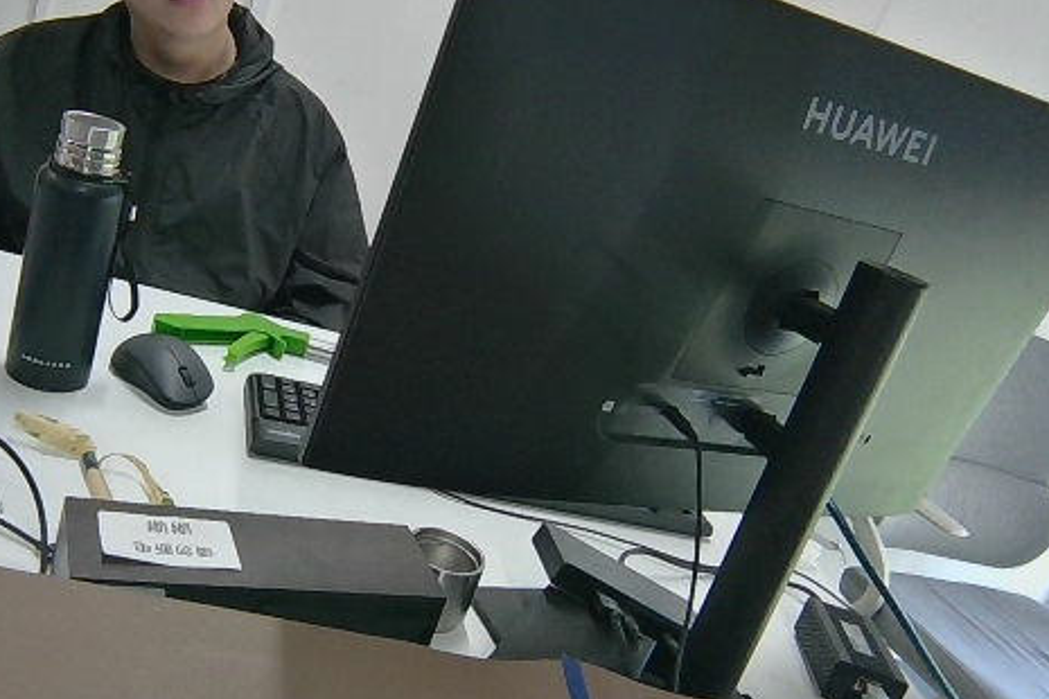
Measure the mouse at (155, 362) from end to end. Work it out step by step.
Physical size ≈ 9.0 cm
Opposite edges: (126, 341), (205, 397)
Size in pixels = sqrt((205 - 126)^2 + (397 - 341)^2) = 97 px
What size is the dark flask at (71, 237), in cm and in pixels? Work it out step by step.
Physical size ≈ 22.8 cm
Opposite edges: (45, 388), (93, 114)
Size in pixels = sqrt((93 - 45)^2 + (388 - 114)^2) = 278 px
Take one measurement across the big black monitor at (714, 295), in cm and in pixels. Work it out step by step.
Physical size ≈ 31.3 cm
Opposite edges: (641, 504), (814, 15)
Size in pixels = sqrt((814 - 641)^2 + (504 - 15)^2) = 519 px
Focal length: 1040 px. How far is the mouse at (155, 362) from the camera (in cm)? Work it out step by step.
Distance from the camera = focal length * physical size / size in pixels = 1040 * 9.0 / 97 = 96.5 cm
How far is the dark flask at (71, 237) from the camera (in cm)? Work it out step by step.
Distance from the camera = focal length * physical size / size in pixels = 1040 * 22.8 / 278 = 85.3 cm
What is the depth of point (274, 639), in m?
0.500
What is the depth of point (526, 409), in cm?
61.8
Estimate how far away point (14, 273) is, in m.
1.082
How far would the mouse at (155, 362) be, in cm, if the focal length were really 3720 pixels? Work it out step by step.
Distance from the camera = focal length * physical size / size in pixels = 3720 * 9.0 / 97 = 345.2 cm
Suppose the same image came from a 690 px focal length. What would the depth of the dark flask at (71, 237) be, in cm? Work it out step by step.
Distance from the camera = focal length * physical size / size in pixels = 690 * 22.8 / 278 = 56.6 cm
